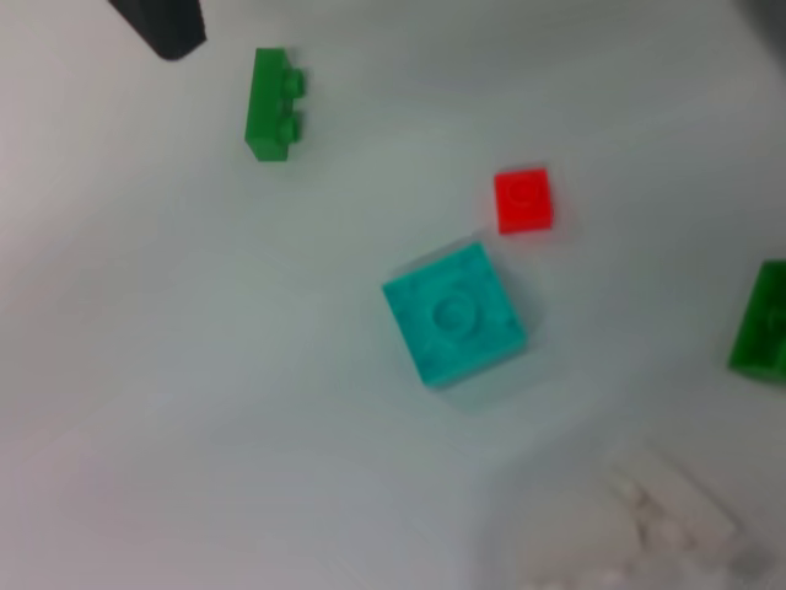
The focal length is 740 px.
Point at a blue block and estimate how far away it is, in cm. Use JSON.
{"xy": [459, 325], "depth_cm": 21.4}
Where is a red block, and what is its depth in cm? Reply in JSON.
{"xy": [525, 208], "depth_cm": 22.2}
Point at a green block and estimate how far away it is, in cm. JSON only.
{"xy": [279, 82], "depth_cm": 24.0}
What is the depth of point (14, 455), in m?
0.234
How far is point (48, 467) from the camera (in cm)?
23.1
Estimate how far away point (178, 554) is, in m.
0.217
